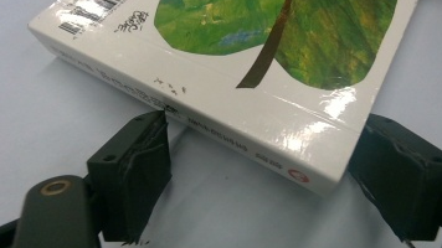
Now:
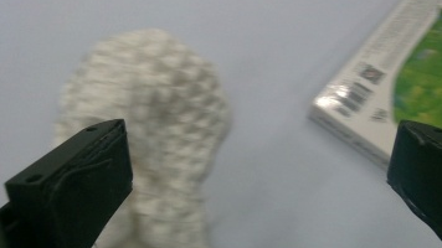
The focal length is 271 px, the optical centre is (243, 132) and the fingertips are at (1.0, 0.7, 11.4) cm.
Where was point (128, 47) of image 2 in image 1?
out of view
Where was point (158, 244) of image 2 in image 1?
out of view
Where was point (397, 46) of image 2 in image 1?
out of view
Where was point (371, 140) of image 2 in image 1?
[112, 63]
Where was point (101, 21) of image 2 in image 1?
out of view
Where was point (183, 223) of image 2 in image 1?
out of view
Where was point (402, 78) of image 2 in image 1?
out of view
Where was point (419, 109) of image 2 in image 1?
[204, 1]
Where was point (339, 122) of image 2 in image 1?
[64, 44]
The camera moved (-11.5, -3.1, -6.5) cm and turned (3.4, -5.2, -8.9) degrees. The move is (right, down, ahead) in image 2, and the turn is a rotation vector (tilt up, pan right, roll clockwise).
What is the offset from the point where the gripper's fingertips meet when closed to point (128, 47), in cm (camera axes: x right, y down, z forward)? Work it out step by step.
Same point in image 1: out of view, so can't triangulate
Estimated depth ≈ 15.0 cm
Right of the camera = (x - centre x) · depth / focal length = (128 - 243) · 15.0 / 271 = -6.4 cm
Down from the camera = (y - centre y) · depth / focal length = (47 - 132) · 15.0 / 271 = -4.7 cm
From the fingertips = (right, down, depth) - fingertips = (-6.4, -4.7, 15.0) - (1.0, 0.7, 11.4) = (-7.4, -5.4, 3.6) cm
If I closed now, would that point be between the fingertips? no
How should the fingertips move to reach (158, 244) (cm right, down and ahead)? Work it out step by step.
Same point in image 1: out of view, so can't triangulate
Estimated depth ≈ 13.9 cm
Right of the camera = (x - centre x) · depth / focal length = (158 - 243) · 13.9 / 271 = -4.4 cm
Down from the camera = (y - centre y) · depth / focal length = (244 - 132) · 13.9 / 271 = 5.7 cm
From the fingertips = (right, down, depth) - fingertips = (-4.4, 5.7, 13.9) - (1.0, 0.7, 11.4) = (-5.4, 5.0, 2.5) cm
If I closed now, would that point be between the fingertips? no
